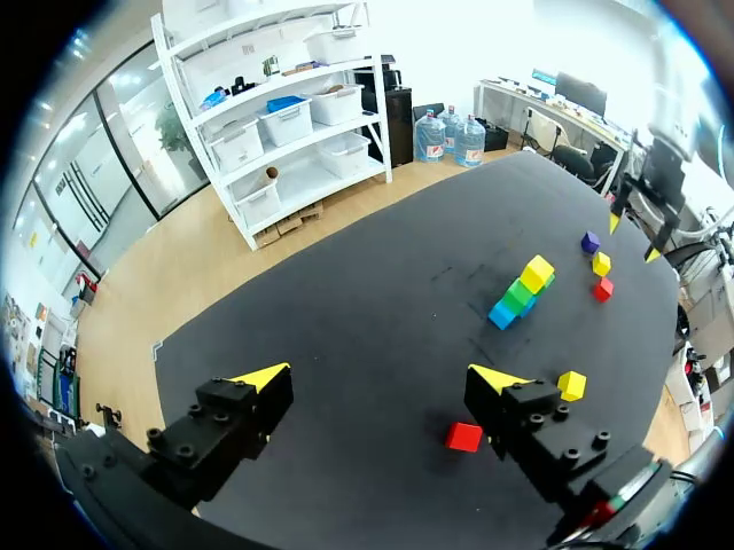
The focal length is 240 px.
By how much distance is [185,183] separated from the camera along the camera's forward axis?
2026 mm

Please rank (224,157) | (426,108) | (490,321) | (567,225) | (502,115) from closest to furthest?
(490,321) → (567,225) → (224,157) → (426,108) → (502,115)

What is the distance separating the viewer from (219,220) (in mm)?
1725

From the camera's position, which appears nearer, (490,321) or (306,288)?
(490,321)

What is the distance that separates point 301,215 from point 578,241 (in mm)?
1532

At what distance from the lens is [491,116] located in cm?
215.2

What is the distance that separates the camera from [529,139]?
1746 mm

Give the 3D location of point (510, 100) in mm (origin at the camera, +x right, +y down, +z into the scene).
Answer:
(1642, -2222, 2012)

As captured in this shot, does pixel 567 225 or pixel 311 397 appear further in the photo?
pixel 567 225

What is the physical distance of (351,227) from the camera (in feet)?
1.413

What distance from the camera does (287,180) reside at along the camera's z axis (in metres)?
1.580

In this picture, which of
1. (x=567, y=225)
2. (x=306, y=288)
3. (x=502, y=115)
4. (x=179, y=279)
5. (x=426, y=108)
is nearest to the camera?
(x=306, y=288)

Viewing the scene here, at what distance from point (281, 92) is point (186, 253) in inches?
57.33

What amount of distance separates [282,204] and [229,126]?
2.111ft

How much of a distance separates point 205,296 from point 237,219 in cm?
53.9

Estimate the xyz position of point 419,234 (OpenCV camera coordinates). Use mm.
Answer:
(71, -79, 408)

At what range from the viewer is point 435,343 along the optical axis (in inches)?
11.65

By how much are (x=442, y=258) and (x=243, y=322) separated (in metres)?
0.331

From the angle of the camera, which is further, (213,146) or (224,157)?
(224,157)

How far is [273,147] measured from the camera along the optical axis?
1126 mm

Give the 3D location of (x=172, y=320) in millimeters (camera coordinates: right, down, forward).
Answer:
(-1374, 269, 1166)

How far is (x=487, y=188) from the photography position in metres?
0.479

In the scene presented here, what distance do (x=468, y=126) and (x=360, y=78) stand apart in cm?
92.6
